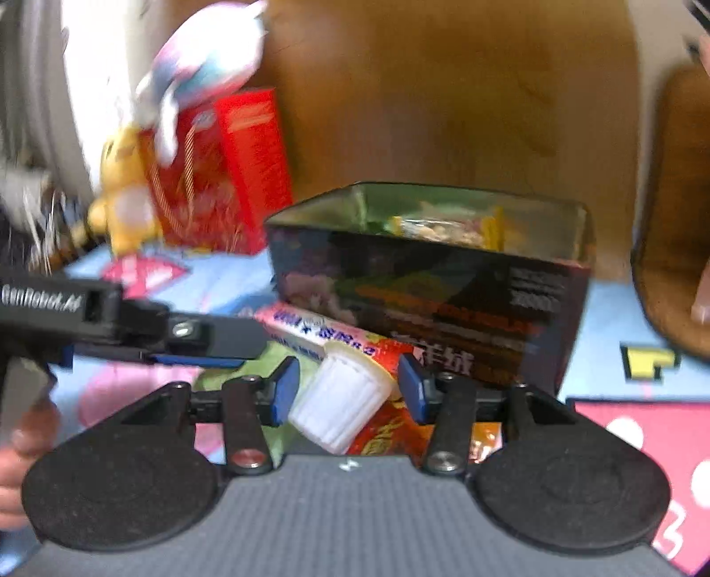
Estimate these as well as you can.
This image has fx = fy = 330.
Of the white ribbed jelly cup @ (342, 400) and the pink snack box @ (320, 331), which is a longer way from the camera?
the pink snack box
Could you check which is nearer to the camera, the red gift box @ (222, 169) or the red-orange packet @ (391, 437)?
the red-orange packet
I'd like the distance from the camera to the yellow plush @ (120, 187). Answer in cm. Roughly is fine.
42 cm
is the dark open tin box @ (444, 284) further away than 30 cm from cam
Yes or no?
no
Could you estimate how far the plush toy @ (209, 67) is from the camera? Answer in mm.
283 mm
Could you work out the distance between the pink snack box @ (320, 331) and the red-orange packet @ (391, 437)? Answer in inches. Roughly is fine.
3 in
